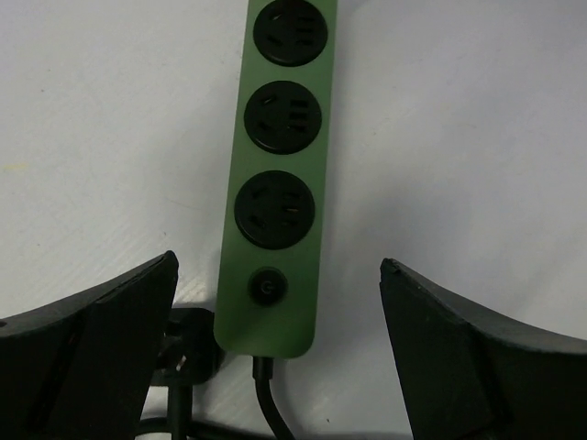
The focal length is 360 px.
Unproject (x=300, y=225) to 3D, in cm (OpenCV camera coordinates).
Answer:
(0.4, 0.1, 16.3)

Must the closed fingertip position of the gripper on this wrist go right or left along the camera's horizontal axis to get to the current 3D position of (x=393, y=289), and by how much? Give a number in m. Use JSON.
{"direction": "right", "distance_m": 0.042}

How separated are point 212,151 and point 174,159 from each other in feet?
0.07

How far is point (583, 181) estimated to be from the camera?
19.9 cm

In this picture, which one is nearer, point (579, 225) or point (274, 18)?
point (274, 18)

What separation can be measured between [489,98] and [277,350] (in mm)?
182

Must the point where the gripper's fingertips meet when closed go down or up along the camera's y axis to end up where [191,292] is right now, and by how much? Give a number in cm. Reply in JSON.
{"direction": "down", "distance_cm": 1.9}

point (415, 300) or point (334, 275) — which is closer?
point (415, 300)

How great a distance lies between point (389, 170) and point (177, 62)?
0.14m

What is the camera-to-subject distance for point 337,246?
193mm

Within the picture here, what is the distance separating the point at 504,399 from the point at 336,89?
178 millimetres

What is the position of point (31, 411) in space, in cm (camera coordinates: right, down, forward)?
(-5.0, 3.6, 6.9)

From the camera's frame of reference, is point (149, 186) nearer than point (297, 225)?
No

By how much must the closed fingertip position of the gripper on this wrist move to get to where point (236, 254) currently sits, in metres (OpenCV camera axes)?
(-0.019, -0.003, 0.013)

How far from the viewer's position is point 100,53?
0.669 ft

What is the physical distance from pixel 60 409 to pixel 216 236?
0.397 ft

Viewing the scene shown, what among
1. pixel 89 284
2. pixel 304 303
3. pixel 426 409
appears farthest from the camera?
pixel 89 284

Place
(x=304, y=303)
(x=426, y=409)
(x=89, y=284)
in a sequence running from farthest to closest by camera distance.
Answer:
(x=89, y=284)
(x=304, y=303)
(x=426, y=409)

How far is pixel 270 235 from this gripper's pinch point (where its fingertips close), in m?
0.02

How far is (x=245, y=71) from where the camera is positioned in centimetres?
17.6

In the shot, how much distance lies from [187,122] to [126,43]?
0.06 meters

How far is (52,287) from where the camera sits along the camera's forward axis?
187 millimetres

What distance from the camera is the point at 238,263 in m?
0.16

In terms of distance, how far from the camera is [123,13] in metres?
0.21

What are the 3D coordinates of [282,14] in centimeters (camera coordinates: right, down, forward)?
(-0.5, -10.3, 17.6)

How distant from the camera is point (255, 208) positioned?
163 mm

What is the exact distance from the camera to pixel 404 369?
0.12m
